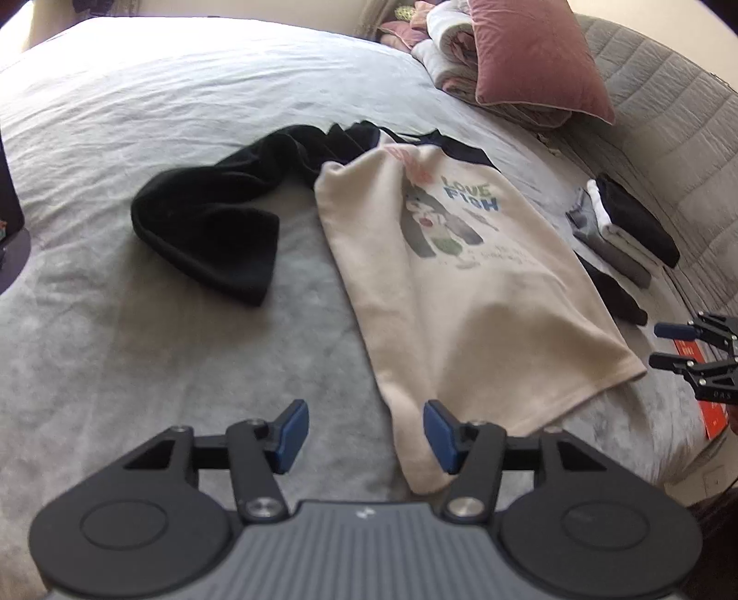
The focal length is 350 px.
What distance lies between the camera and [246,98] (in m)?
0.41

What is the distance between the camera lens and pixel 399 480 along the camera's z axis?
18.1 centimetres

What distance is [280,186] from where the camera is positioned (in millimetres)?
298

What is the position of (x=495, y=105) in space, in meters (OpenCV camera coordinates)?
(0.412, -0.695, 0.873)

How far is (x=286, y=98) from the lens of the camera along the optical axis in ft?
1.45

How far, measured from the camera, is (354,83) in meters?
0.60

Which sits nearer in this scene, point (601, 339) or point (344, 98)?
point (601, 339)

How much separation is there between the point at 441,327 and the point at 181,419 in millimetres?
185

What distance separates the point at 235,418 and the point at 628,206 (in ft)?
2.28

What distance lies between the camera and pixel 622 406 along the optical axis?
0.29 meters

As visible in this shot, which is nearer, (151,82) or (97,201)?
(97,201)

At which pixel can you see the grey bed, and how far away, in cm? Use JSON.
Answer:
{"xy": [138, 351], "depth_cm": 17.1}

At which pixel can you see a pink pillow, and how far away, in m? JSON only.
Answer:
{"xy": [535, 56], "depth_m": 0.609}

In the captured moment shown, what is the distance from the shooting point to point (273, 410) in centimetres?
18.3

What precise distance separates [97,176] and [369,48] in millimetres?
1191

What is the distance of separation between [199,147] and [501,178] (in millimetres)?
394

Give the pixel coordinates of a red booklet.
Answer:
(711, 411)

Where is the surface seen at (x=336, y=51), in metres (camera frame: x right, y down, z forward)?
(-0.085, -0.821, 0.792)

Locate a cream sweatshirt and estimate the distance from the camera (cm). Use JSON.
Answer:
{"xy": [466, 296], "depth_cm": 26.9}

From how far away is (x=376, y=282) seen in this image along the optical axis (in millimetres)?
243

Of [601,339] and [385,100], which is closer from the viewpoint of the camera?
[601,339]
